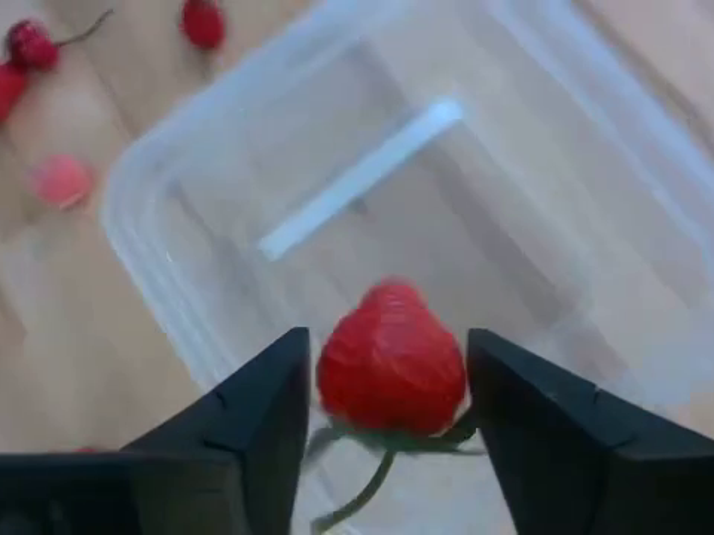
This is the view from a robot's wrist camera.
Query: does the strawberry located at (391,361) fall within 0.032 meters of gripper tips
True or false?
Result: true
